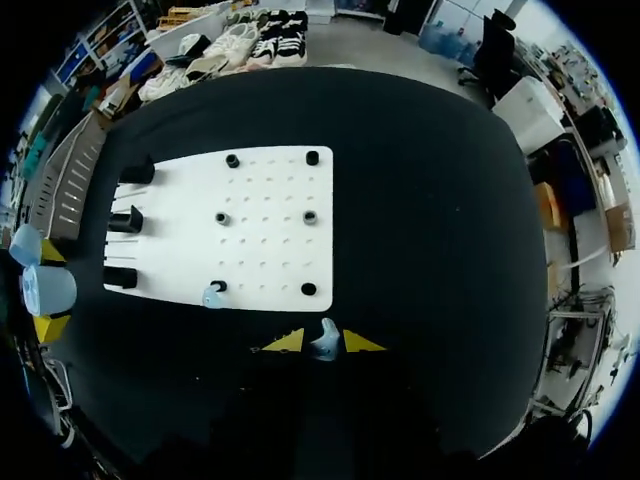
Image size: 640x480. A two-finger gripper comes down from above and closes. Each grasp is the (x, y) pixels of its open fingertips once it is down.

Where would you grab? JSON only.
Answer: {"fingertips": [[201, 284], [241, 304]]}

